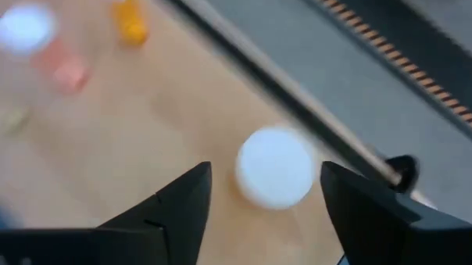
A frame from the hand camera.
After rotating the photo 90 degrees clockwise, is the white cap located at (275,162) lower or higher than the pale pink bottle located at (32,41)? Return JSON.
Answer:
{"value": "lower"}
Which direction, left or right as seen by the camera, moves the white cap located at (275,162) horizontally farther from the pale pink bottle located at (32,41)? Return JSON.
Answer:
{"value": "right"}
